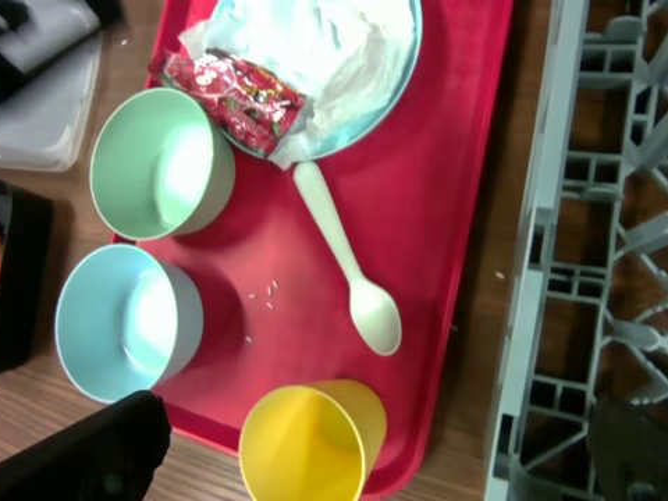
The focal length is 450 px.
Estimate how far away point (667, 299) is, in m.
0.25
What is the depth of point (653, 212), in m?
0.28
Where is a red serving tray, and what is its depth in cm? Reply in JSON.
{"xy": [402, 178], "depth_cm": 33.1}
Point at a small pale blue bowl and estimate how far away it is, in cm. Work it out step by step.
Pixel: (131, 311)
Opposite edges: (56, 343), (197, 292)
Size in pixels = √((197 - 56)² + (343 - 292)²) = 150 px
Physical size ≈ 11.7 cm
Depth = focal length × physical size / size in pixels = 450 × 11.7 / 150 = 35.1 cm
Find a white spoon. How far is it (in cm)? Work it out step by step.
Pixel: (372, 308)
Opposite edges: (309, 162), (392, 354)
Size in pixels = √((392 - 309)² + (354 - 162)²) = 209 px
Physical size ≈ 15.4 cm
Depth = focal length × physical size / size in pixels = 450 × 15.4 / 209 = 33.2 cm
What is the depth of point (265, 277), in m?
0.36
